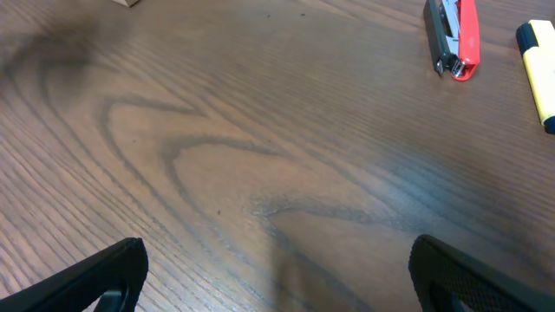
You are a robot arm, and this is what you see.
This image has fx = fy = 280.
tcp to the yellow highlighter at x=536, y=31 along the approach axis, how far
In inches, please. 7.6 inches
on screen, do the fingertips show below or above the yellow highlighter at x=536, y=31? Below
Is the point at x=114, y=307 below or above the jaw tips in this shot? Below
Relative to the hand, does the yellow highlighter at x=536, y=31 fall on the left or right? Right
